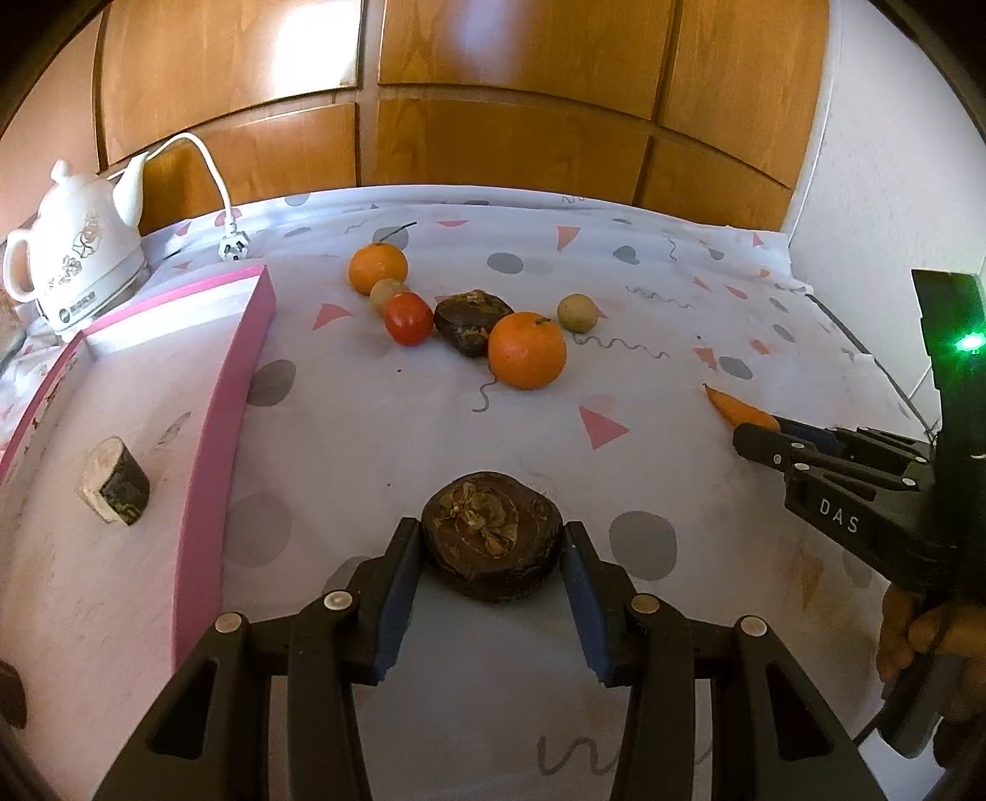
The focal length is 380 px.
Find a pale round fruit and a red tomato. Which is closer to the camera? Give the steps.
Pale round fruit: at (577, 312), depth ≈ 22.5 cm
Red tomato: at (408, 318), depth ≈ 18.8 cm
Comparison: 18.8 < 22.5
Answer: red tomato
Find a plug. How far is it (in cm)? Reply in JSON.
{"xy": [234, 246], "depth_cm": 26.3}
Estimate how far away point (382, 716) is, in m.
0.08
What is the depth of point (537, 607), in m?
0.11
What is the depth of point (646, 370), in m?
0.21
